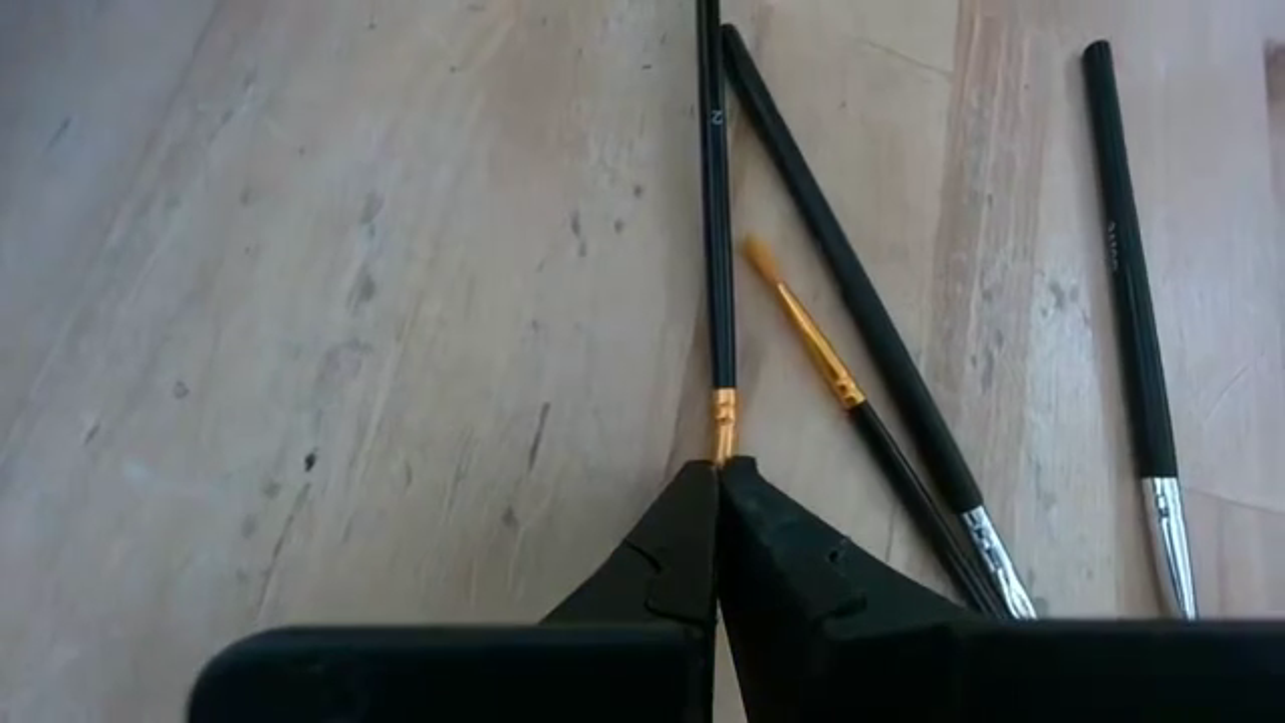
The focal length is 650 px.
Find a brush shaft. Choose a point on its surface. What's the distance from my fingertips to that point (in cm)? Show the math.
Where the fingertips would meet: at (708, 482), depth ≈ 11.0 cm
Brush shaft: at (1135, 318), depth ≈ 12.9 cm
Ahead = object depth − fingertip depth = 12.9 − 11.0 = 1.9 cm
Right of the fingertips ≈ 8.8 cm
Down from the fingertips ≈ -2.9 cm
Straight-line distance = √(ahead² + right² + down²) = √(1.9² + 8.8² + (-2.9)²) = 9.5 cm
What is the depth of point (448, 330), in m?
0.103
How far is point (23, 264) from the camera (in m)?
0.091
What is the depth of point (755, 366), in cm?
12.2
